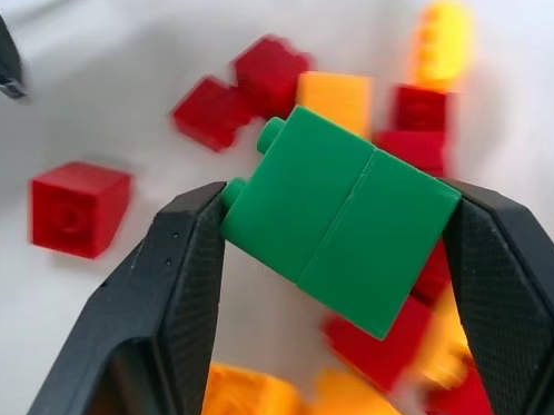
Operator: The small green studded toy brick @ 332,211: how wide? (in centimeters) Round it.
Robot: 4
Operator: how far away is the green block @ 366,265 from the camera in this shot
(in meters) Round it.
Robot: 0.09
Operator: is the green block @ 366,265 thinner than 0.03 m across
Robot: yep
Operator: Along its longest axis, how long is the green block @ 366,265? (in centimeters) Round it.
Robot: 3
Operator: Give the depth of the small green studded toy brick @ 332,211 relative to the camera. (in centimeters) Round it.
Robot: 9
